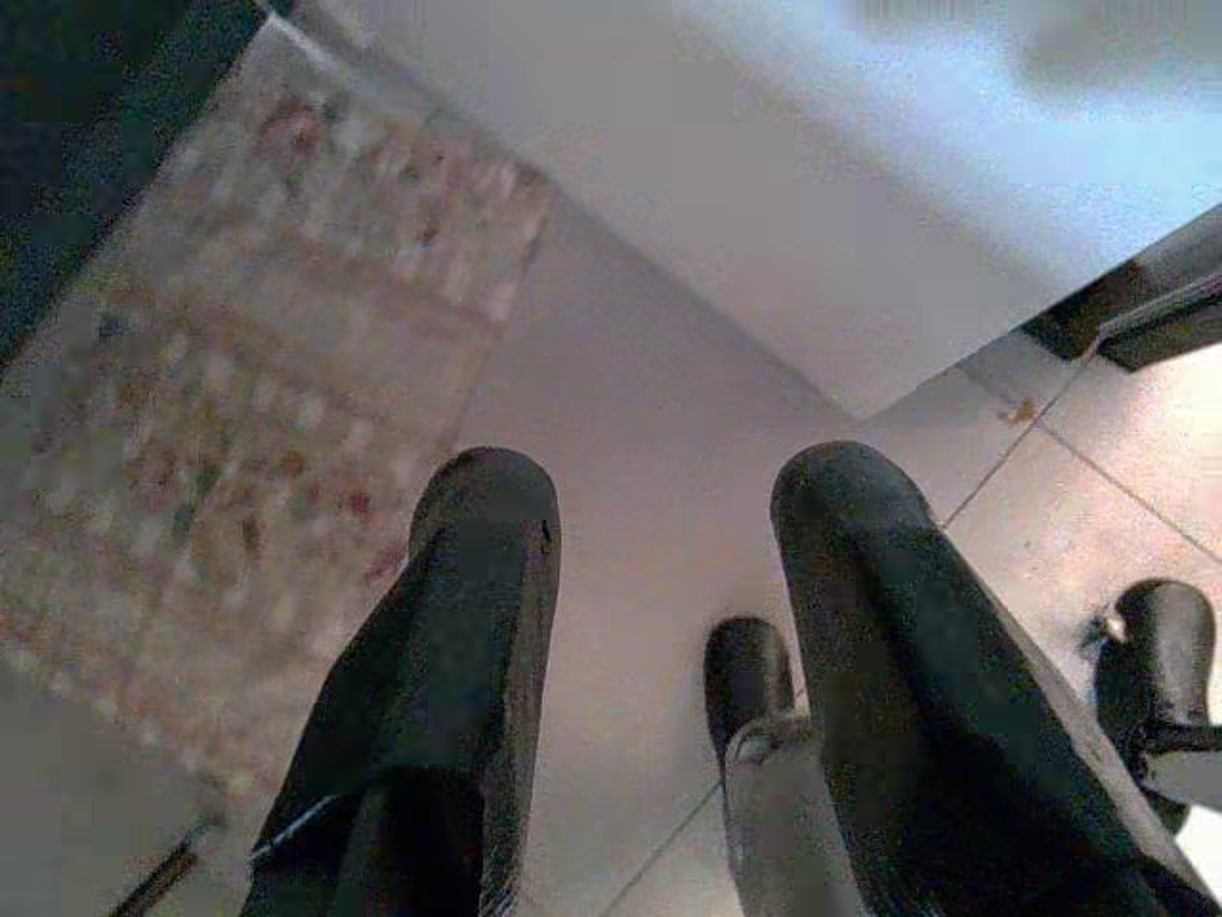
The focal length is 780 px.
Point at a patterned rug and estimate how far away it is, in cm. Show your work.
Position in the image: (249, 383)
Edges: (70, 694), (419, 115)
Size in the image = √((419 − 70)² + (694 − 115)²) = 676 px
True size ≈ 61.7 cm
Depth = focal length × true size ÷ size in the image = 780 × 61.7 ÷ 676 = 71.2 cm
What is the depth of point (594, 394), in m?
0.656
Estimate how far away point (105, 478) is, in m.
0.717
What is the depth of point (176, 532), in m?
0.703
